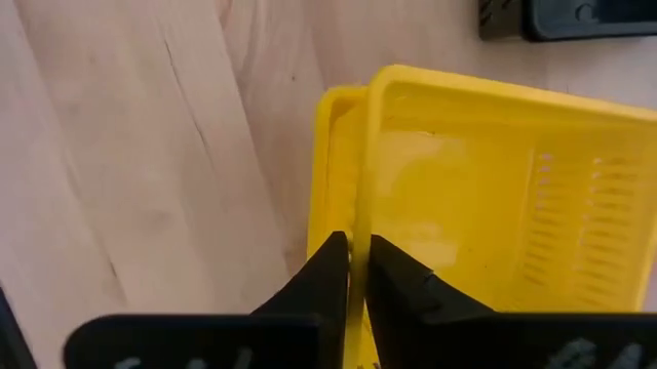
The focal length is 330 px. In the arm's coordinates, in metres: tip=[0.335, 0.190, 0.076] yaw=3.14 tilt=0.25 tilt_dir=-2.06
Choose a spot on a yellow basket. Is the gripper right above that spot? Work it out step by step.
Yellow basket: at (494, 172)
Spot straight below the gripper: (326, 196)
Offset right in the image ≈ 0.092 m
Offset up in the image ≈ 0.016 m
Image right, in the arm's axes = (cos(yaw), sin(yaw)) = (cos(3.14), sin(3.14)) = (-1.000, 0.002)
Image up, in the arm's axes = (-sin(yaw), cos(yaw)) = (-0.002, -1.000)
Move = offset right × image right + offset up × image up = 0.092 × (-1.000, 0.002) + 0.016 × (-0.002, -1.000) = (-0.092, -0.016) m
Target = tip + move = (0.335, 0.190) + (-0.092, -0.016) = (0.243, 0.174) m
Distance to move = √((-0.092)² + (-0.016)²) = 0.093 m
Lined up (within 0.02 m)? 0.093 ≥ 0.02, so no
